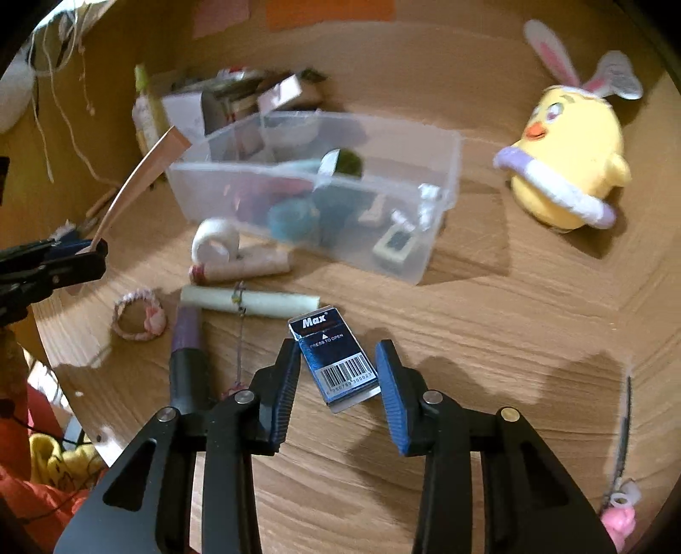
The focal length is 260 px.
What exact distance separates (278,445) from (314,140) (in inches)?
12.65

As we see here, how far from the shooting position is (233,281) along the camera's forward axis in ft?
0.648

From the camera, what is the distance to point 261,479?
0.106 m

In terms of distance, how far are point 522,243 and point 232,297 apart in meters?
0.267

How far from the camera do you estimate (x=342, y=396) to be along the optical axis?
4.22 inches

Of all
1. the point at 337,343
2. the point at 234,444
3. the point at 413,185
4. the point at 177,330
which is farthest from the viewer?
the point at 413,185

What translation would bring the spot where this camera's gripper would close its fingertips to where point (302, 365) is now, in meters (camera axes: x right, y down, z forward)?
(-0.021, 0.012, 0.022)

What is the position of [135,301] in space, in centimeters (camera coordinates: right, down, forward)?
(-18.2, 1.7, 18.8)

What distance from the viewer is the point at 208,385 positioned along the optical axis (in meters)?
0.129

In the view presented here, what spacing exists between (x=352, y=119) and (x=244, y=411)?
292 mm

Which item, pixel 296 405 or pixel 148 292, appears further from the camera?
pixel 148 292

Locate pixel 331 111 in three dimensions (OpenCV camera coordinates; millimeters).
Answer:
(-7, -278, 360)

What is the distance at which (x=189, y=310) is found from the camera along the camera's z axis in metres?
0.159

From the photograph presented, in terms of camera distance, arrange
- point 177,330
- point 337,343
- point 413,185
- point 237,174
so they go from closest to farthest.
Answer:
point 337,343, point 177,330, point 237,174, point 413,185

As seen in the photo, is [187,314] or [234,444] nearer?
[234,444]

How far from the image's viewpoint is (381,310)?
175mm

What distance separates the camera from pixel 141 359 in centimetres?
15.1

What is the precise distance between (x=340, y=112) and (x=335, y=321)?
36.8 cm

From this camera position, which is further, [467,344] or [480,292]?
[480,292]

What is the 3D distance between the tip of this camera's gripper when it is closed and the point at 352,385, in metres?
0.022

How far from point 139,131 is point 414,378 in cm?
50.5

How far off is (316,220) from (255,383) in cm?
12.6

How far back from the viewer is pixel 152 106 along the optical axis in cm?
25.8

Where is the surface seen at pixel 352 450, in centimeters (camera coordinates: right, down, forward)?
(0.9, 8.7, 11.7)

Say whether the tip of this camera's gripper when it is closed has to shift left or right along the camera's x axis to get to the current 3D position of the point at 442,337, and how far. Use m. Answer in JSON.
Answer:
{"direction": "right", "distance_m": 0.068}

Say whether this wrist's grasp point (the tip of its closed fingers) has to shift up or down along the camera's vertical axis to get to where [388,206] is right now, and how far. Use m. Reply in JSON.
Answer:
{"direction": "up", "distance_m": 0.081}

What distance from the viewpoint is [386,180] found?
29.4 centimetres
